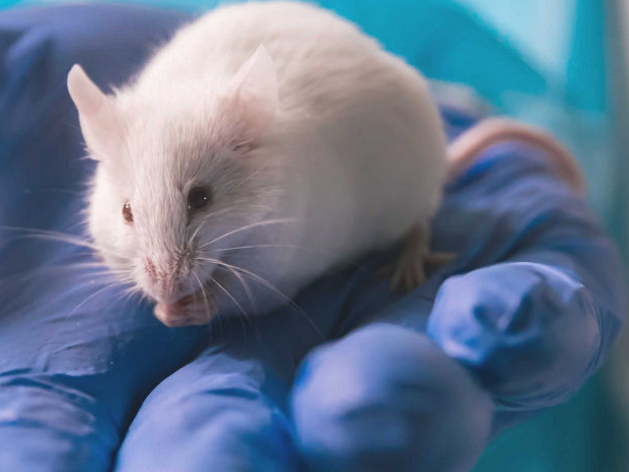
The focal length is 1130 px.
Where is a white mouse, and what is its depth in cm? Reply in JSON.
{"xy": [264, 160], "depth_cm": 13.9}
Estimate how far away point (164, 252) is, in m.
0.14
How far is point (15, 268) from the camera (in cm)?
14.2
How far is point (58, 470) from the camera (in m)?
0.11
